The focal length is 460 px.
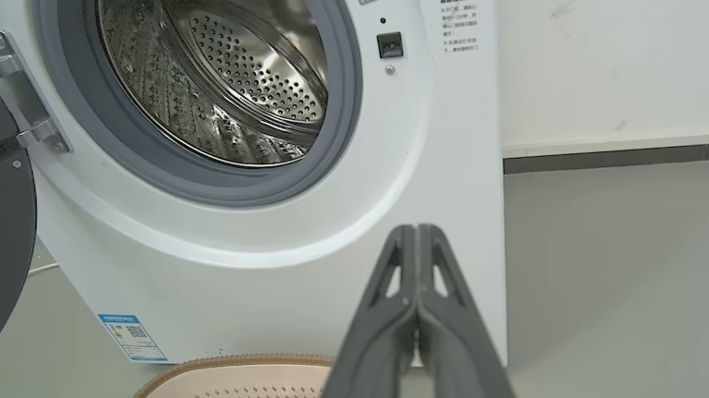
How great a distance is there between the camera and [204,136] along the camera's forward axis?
0.834 meters

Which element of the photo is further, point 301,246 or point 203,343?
point 203,343

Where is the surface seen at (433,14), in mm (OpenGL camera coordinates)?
(66, 155, -385)

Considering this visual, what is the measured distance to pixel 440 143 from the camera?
1.465ft

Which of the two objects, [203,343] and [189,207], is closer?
[189,207]

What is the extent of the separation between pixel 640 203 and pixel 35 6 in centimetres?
102.0

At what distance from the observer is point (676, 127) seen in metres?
0.947

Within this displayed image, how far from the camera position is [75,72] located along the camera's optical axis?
1.739ft

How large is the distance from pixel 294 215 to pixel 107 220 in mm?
243

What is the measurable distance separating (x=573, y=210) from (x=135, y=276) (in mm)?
816

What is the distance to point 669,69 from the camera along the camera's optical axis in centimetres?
88.8

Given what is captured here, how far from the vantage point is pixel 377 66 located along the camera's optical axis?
44.0 cm

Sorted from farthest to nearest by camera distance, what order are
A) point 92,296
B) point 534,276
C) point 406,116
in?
point 534,276, point 92,296, point 406,116

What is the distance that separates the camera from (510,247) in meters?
0.879

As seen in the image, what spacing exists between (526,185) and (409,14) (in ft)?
2.472

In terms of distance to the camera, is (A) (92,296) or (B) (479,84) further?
(A) (92,296)

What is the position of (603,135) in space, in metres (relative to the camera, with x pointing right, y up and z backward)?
(0.562, 0.146, -0.992)

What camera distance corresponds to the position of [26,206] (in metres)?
0.540

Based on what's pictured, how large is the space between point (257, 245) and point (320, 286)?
0.311 feet

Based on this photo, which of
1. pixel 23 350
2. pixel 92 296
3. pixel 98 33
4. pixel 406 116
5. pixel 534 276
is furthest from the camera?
pixel 23 350

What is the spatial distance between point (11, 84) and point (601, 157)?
1.061 metres

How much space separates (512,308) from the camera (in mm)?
751

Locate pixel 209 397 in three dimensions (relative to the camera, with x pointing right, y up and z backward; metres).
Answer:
(-0.188, -0.259, -0.609)
